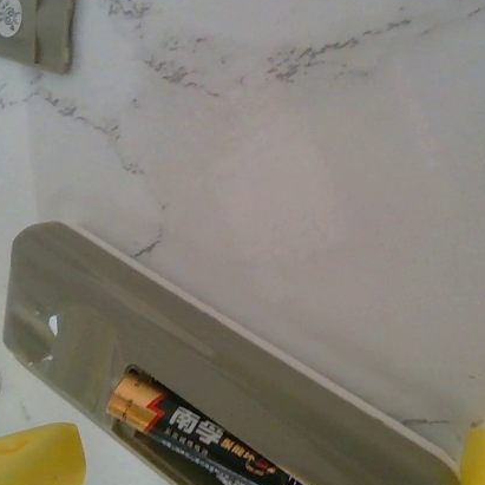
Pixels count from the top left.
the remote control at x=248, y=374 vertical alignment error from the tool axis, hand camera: 0.8 cm up
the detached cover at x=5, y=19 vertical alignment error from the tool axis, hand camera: 8.2 cm up
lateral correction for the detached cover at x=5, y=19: left
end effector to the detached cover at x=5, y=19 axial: 8.2 cm
